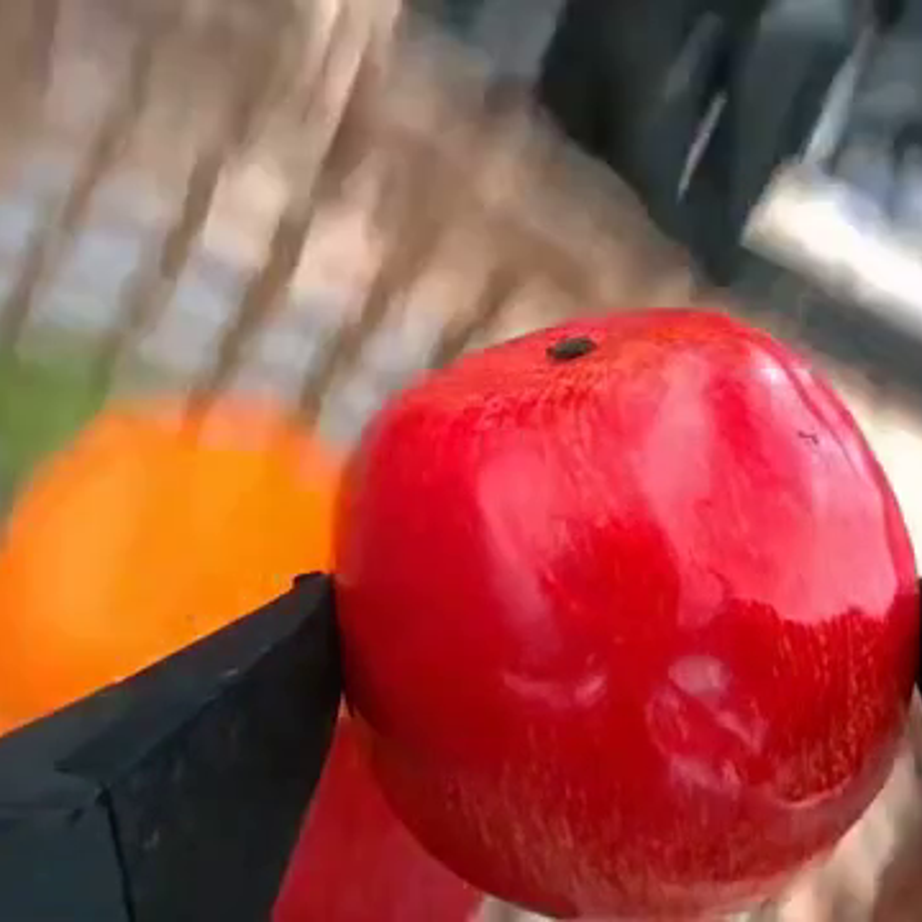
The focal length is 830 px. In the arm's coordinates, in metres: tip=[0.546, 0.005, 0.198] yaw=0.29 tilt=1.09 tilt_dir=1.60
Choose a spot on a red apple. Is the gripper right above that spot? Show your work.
Red apple: at (628, 603)
Where the gripper would land: (641, 605)
Error right in the picture ~ -0.015 m
Error up in the picture ~ -0.014 m
Picture right, in the arm's axes = (cos(yaw), sin(yaw)) = (cos(0.29), sin(0.29)) = (0.958, 0.286)
Picture up, in the arm's axes = (-sin(yaw), cos(yaw)) = (-0.286, 0.958)
Move = error right * picture right + error up * picture up = -0.015 * (0.958, 0.286) + (-0.014) * (-0.286, 0.958) = (-0.010, -0.018) m
New position = tip + move = (0.546, 0.005) + (-0.010, -0.018) = (0.536, -0.013) m
Distance to move = sqrt((-0.010)**2 + (-0.018)**2) = 0.021 m
Lined up (within 0.02 m)? 0.021 >= 0.02, so no
